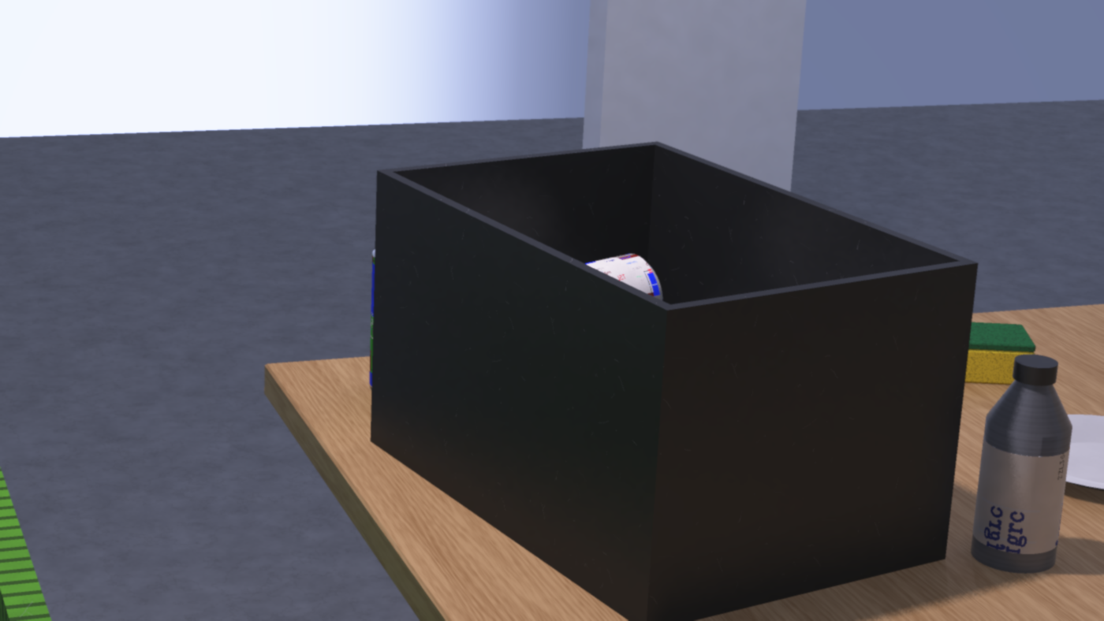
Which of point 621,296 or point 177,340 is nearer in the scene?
point 621,296

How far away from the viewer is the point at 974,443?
5.867ft

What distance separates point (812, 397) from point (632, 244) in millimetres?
388

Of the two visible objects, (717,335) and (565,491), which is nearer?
(717,335)

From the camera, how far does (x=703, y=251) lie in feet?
5.733

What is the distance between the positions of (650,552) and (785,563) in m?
0.117

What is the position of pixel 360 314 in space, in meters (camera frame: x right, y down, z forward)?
(-0.411, 0.008, 4.715)

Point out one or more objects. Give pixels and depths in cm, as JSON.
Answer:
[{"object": "bottle", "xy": [1023, 472], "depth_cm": 152.1}]

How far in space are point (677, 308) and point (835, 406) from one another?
16.1 cm

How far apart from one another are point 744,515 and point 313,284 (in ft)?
11.584

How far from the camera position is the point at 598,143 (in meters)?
3.641

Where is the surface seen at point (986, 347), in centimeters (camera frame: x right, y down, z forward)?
(38.0, 3.2, 192.0)

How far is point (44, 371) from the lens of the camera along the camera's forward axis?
4273 mm

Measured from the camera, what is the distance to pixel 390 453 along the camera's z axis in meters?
1.701

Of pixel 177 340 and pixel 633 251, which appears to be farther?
pixel 177 340

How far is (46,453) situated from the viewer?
3.869m

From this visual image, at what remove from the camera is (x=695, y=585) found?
1438 mm

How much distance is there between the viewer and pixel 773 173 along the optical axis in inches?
148.34
